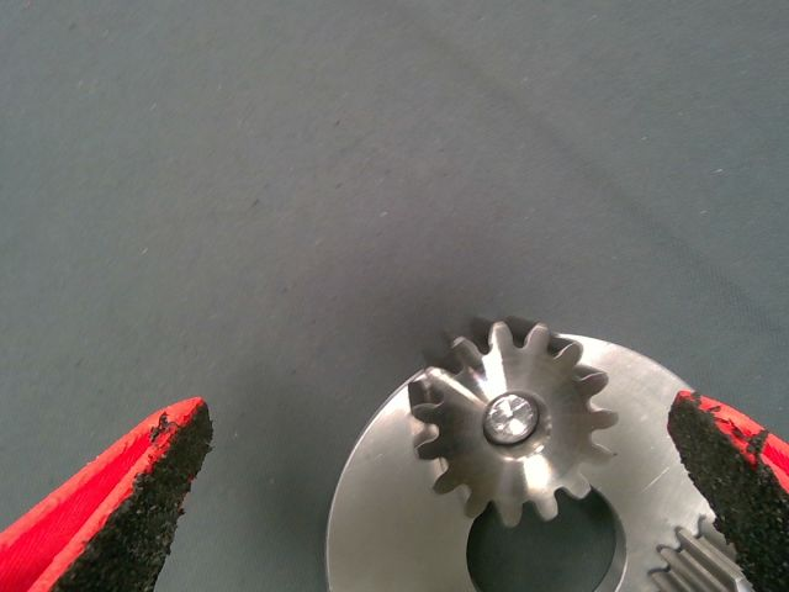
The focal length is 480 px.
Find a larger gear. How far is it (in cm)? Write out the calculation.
Location: (512, 421)
Edge pixels: (437, 491), (579, 366)
Span in pixels = √((579 − 437)² + (491 − 366)²) = 189 px
True span ≈ 4.5 cm
Distance = focal length × true span / span in pixels = 480 × 4.5 / 189 = 11.4 cm
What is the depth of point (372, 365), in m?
0.145
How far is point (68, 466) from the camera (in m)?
0.137
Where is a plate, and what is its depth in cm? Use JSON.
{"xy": [384, 519], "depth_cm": 13.9}
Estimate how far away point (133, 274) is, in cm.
14.0
